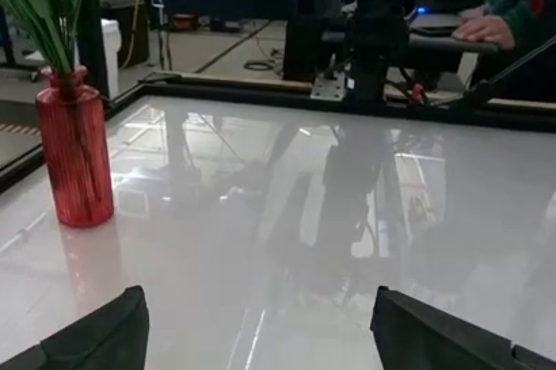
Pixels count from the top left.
The breadth of the red vase is about 5.2 cm.
Looking through the camera, the red vase is about 34.1 cm away.
The real-world length of the red vase comes to approximately 13.1 cm.
